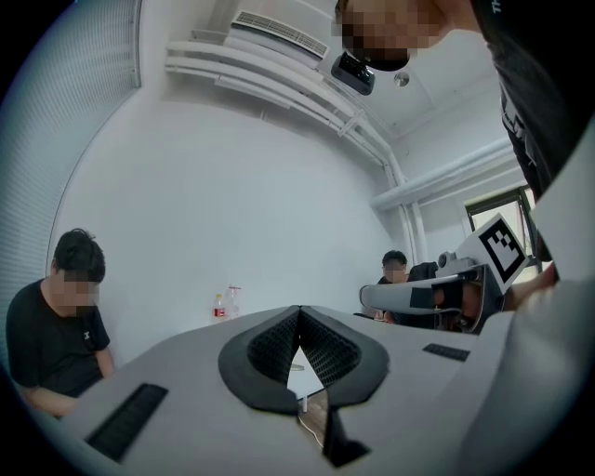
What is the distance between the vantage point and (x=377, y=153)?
1.680m

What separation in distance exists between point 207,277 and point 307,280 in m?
0.694

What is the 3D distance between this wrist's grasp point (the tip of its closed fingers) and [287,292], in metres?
0.918

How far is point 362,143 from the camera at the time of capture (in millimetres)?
1534

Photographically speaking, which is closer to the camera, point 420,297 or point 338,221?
point 420,297

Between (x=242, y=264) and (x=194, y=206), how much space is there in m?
0.472

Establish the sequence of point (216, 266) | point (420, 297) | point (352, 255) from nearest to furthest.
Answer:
point (420, 297) < point (216, 266) < point (352, 255)

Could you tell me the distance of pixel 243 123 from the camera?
40.84 inches

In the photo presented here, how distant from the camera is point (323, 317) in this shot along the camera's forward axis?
0.088 meters

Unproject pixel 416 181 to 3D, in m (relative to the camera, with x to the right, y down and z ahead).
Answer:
(1.344, -0.647, 1.259)

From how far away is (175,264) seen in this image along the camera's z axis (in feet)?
2.070

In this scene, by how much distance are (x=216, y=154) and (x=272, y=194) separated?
536mm

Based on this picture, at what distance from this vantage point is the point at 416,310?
0.094 metres

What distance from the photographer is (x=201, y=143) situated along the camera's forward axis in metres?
0.817

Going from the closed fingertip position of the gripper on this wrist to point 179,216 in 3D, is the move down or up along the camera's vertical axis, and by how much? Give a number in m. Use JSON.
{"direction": "up", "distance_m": 0.187}

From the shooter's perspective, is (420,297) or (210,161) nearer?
(420,297)

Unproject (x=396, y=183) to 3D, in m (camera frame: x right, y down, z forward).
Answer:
(1.447, -0.807, 1.741)

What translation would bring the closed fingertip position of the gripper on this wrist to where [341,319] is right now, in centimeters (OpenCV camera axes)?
(2.1, 0.0, -2.8)

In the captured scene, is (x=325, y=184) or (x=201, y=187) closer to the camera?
(x=201, y=187)

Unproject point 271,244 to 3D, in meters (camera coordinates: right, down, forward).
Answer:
(-0.183, 0.046, 0.974)

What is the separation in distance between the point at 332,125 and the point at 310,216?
1.135 metres

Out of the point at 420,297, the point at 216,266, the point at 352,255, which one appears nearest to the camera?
the point at 420,297

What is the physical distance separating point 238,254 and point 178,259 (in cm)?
35.4

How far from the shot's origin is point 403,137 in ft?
5.195

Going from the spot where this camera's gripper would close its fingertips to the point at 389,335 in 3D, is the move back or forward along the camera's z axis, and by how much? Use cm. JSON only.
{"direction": "back", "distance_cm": 5.5}

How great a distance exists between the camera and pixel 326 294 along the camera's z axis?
1.136 meters

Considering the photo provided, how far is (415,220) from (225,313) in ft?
7.588
